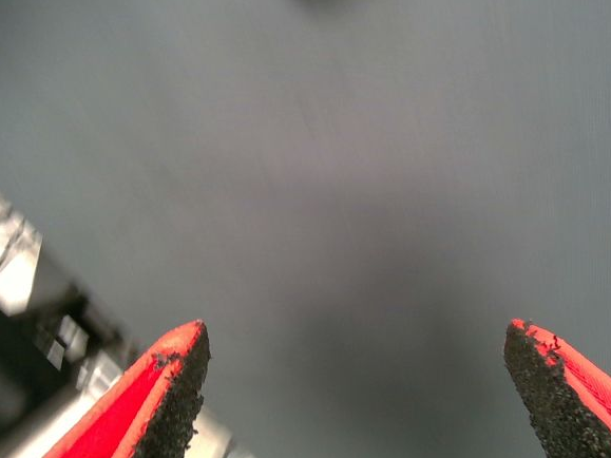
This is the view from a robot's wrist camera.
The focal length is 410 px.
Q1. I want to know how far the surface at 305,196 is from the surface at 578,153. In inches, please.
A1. 4.7 inches

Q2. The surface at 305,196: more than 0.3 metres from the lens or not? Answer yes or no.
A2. no

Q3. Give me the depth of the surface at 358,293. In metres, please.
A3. 0.197 metres

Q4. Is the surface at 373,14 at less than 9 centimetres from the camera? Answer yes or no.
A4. no

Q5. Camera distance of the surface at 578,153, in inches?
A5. 6.6 inches

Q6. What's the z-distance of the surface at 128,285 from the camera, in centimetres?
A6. 21.9 centimetres

